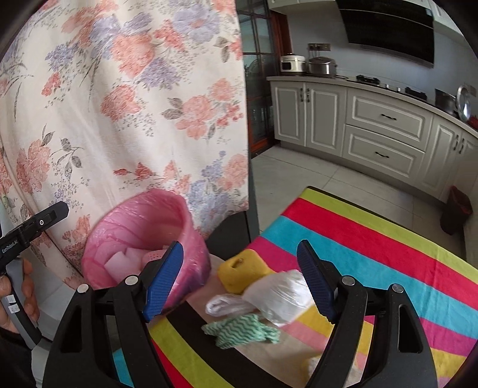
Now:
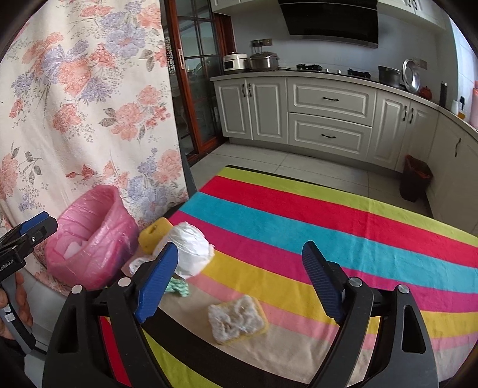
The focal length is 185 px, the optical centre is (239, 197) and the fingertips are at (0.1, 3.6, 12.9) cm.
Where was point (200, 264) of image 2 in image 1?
[299, 313]
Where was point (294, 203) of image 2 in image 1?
[380, 244]
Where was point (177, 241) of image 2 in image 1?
[285, 292]
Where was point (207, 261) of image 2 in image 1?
[306, 310]
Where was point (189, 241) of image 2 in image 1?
[299, 293]
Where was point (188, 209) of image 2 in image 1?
[273, 236]
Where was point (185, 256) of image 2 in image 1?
[290, 308]
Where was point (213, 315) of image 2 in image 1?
[313, 368]
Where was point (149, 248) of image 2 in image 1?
[236, 287]
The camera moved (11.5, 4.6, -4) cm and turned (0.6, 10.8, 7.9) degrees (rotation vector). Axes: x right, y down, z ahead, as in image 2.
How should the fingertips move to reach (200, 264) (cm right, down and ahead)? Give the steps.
In image 1: (299, 313)
Lens distortion: too large to triangulate
Estimated depth ≈ 24.3 cm
Right of the camera ≈ -5.5 cm
Down from the camera ≈ 9.5 cm
Offset = (right, down, depth) - fingertips = (-5.5, 9.5, 24.3) - (0.1, 3.6, 12.9) = (-5.6, 5.9, 11.4) cm
Between the fingers? no
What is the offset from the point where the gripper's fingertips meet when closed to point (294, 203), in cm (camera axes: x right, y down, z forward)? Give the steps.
In image 1: (380, 244)
Lens distortion: too large to triangulate
Estimated depth ≈ 34.4 cm
Right of the camera ≈ 10.5 cm
Down from the camera ≈ 1.3 cm
Offset = (right, down, depth) - fingertips = (10.5, 1.3, 34.4) - (0.1, 3.6, 12.9) = (10.4, -2.3, 21.5) cm
Between the fingers? no
